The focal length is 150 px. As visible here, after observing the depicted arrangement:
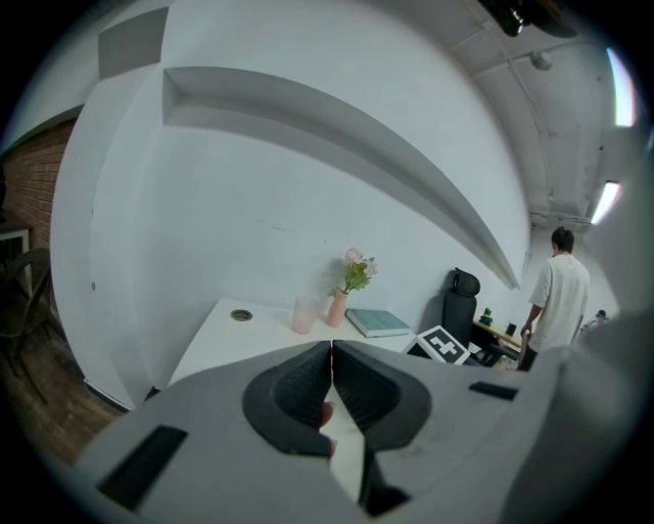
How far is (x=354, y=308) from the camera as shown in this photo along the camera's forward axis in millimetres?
684

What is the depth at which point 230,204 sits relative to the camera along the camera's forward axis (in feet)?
1.49

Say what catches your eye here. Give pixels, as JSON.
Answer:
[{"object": "person", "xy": [557, 298]}]

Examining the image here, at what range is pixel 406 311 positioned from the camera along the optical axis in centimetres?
81.3

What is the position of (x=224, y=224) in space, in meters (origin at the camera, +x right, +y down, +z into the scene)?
(-0.352, -0.126, 0.460)

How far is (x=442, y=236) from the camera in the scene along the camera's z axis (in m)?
0.81

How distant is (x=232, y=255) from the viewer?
485mm

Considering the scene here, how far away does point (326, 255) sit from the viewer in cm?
59.5

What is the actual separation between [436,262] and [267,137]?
1.07m

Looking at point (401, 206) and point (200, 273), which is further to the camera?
point (401, 206)

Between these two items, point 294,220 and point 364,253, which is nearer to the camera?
point 294,220

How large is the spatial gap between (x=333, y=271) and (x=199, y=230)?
518 millimetres

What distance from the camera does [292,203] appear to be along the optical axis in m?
0.52

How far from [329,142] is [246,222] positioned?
437 millimetres

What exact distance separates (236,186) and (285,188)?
0.559 feet

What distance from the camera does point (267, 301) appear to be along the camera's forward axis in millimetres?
550

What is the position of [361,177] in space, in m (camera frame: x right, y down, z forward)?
(0.138, -0.346, 0.582)

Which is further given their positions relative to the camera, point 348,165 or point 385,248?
point 385,248
